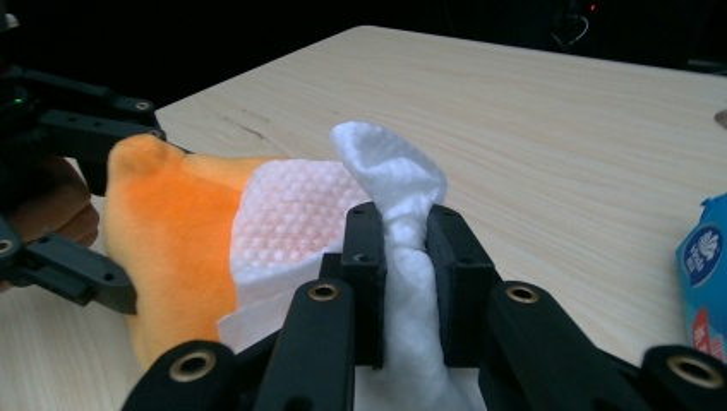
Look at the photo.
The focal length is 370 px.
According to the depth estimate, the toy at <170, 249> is 130 millimetres from the camera.
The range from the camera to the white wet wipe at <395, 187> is 106 millimetres.
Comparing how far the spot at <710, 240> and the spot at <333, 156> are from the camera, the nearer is the spot at <710, 240>.
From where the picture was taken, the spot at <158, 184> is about 136 millimetres away.
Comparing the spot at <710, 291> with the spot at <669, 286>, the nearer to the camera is the spot at <710, 291>.
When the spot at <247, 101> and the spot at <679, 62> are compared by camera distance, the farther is the spot at <679, 62>.
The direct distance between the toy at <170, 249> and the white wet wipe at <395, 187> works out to 83 millimetres.
